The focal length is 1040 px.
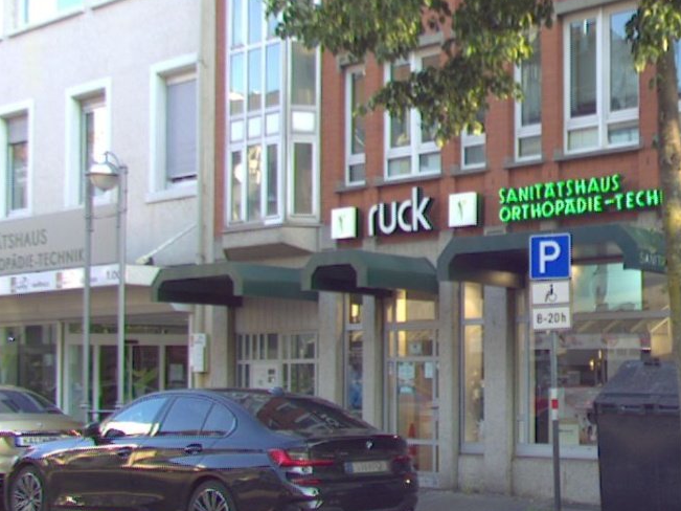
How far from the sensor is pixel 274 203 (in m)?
17.5

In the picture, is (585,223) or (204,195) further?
(204,195)

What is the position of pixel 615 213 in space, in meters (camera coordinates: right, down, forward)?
(3.14, -0.50, 11.77)

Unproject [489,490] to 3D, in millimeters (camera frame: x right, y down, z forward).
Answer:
(1792, 2793, 12644)

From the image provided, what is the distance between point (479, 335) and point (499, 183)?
2.01m

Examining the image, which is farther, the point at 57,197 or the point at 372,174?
the point at 57,197

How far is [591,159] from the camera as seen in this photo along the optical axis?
1207 centimetres

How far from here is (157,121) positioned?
18492 millimetres

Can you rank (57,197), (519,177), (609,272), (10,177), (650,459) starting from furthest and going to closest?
(10,177) > (57,197) > (519,177) > (609,272) > (650,459)

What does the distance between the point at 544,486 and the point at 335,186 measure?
5.27 m

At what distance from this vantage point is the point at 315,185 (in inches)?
712

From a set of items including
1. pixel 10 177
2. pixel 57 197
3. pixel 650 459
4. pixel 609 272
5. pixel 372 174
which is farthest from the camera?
pixel 10 177

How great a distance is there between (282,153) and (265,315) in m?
2.41

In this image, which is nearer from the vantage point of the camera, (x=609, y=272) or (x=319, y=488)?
(x=319, y=488)

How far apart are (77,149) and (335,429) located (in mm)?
12349

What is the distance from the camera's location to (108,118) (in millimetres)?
19453

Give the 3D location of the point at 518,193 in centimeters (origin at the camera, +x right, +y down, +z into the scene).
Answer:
(213, -74, 1254)

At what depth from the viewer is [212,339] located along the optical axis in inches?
661

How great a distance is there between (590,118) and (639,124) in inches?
31.6

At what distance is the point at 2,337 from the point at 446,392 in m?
11.4

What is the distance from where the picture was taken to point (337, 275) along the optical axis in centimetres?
1359

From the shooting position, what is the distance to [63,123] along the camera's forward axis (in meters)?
20.5

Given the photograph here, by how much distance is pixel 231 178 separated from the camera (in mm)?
16287
